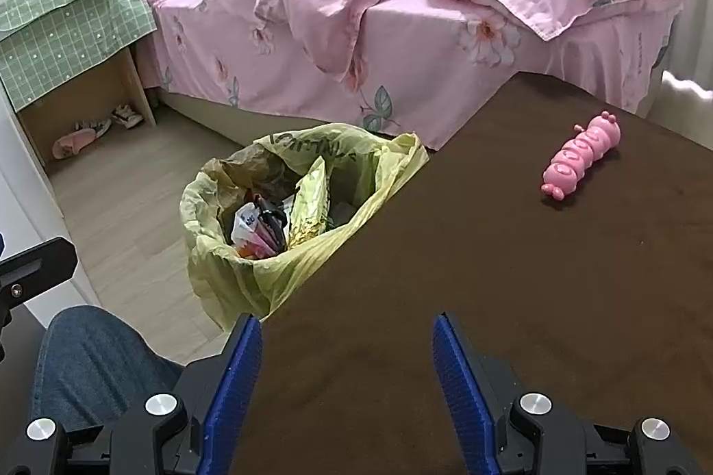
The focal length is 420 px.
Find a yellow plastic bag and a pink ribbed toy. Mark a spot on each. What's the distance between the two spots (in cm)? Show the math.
Yellow plastic bag: pixel (233, 275), depth ≈ 36.1 cm
Pink ribbed toy: pixel (568, 167), depth ≈ 33.7 cm
Offset across the image ≈ 31.0 cm
Depth offset = 36.1 - 33.7 = 2.4 cm
Distance = sqrt(offset across the image^2 + depth offset^2) = sqrt(31.0^2 + 2.4^2) = 31.1 cm
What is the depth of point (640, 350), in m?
0.230
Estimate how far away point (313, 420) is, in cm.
22.7
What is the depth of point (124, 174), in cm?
150.7
